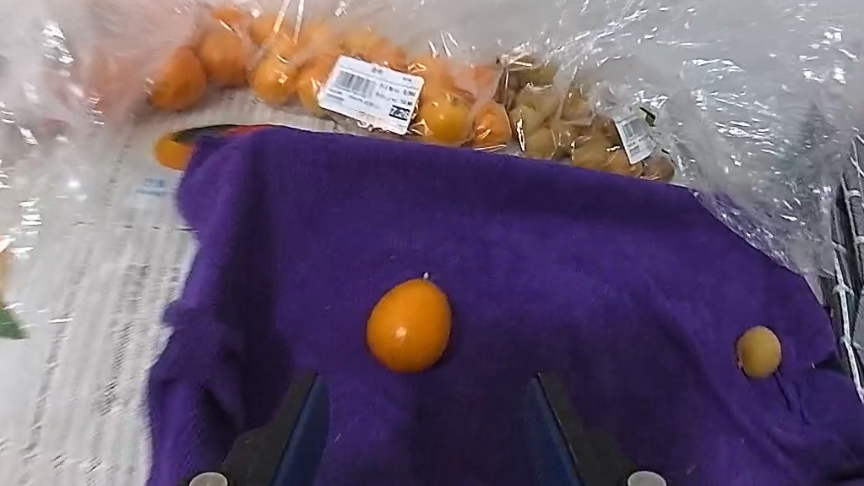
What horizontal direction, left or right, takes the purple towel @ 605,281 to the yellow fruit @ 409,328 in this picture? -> left
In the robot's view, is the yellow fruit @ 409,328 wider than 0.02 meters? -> yes
